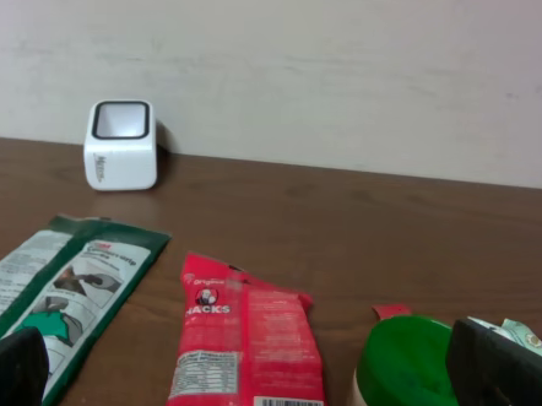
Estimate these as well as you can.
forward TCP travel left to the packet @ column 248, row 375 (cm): 11.0
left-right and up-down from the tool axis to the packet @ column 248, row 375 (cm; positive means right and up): [0.4, -12.1]
